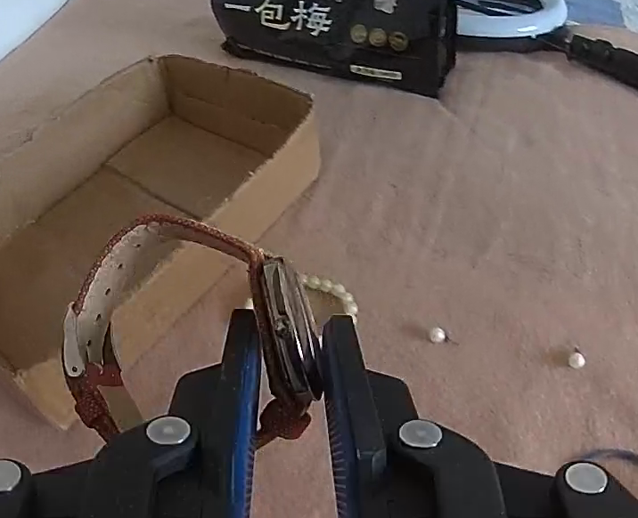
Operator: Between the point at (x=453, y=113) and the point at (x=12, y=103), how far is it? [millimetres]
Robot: approximately 440 millimeters
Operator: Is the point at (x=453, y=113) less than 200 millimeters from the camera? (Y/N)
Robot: N
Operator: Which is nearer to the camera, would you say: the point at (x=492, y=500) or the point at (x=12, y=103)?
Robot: the point at (x=492, y=500)
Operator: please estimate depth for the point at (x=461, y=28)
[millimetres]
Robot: approximately 488 millimeters
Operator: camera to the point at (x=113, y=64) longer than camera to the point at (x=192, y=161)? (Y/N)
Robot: Y
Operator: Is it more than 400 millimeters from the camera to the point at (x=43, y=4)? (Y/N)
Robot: Y
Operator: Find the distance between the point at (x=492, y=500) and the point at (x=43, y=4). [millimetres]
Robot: approximately 762 millimeters
